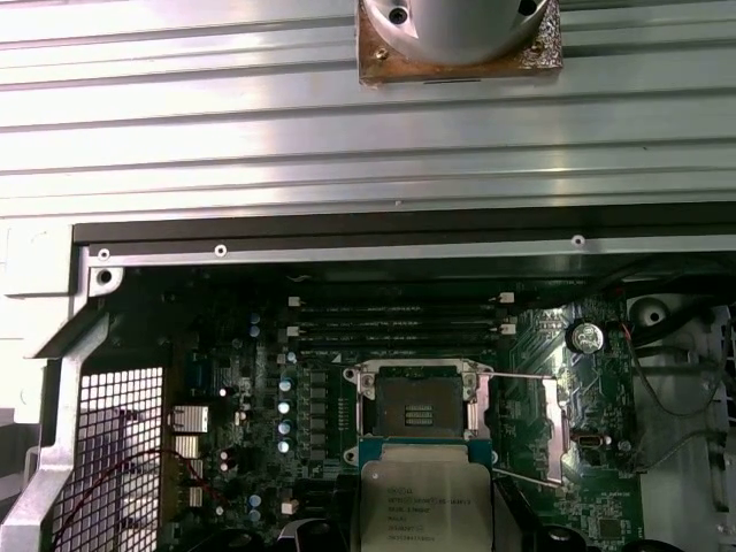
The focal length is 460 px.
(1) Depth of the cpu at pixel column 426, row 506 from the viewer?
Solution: Around 13.6 centimetres.
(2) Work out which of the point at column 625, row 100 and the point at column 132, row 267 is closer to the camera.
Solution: The point at column 132, row 267 is closer to the camera.
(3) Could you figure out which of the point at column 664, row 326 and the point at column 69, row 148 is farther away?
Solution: The more distant is the point at column 69, row 148.
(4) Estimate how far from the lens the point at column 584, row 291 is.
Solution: It's roughly 31.0 centimetres from the lens.
